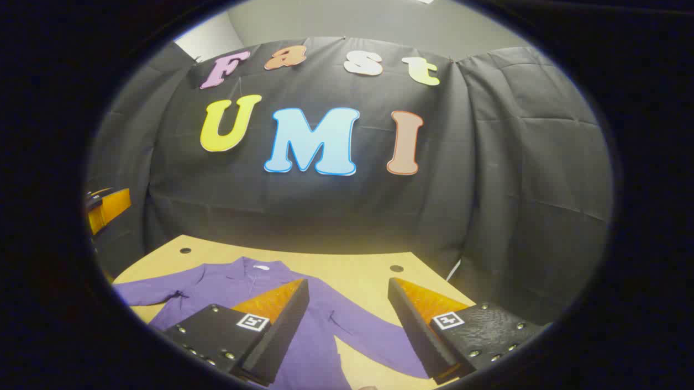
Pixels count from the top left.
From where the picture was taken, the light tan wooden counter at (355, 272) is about 559mm away.
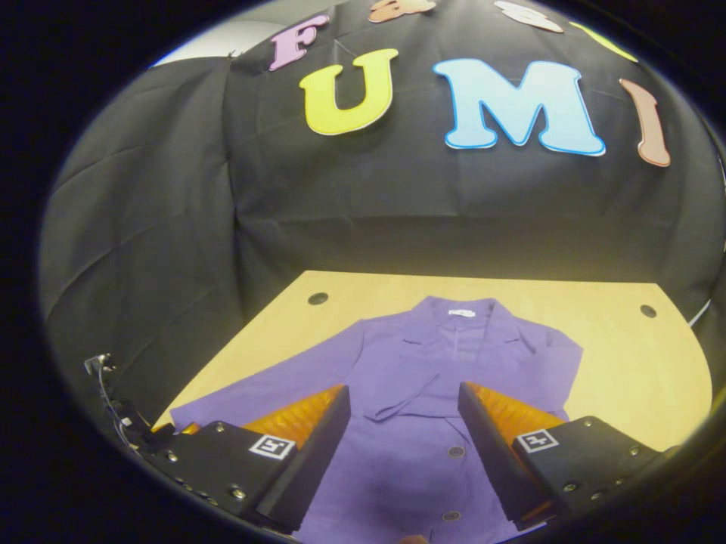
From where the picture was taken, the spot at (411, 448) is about 217mm away.
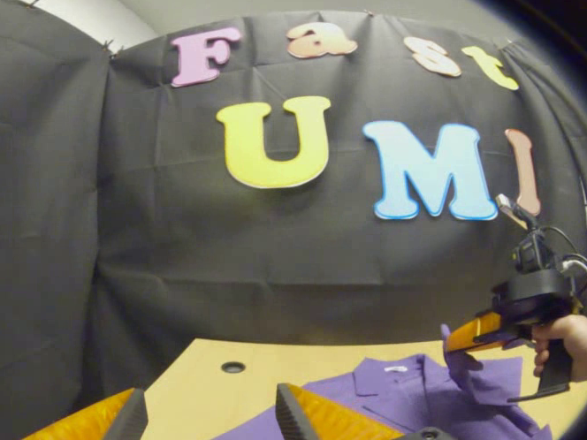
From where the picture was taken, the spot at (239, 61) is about 971mm away.
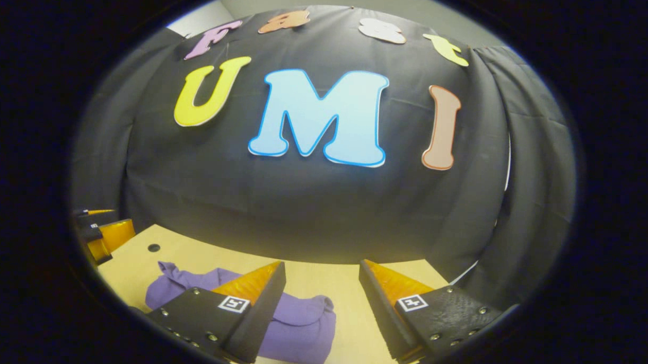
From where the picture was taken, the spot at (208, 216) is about 443mm away.
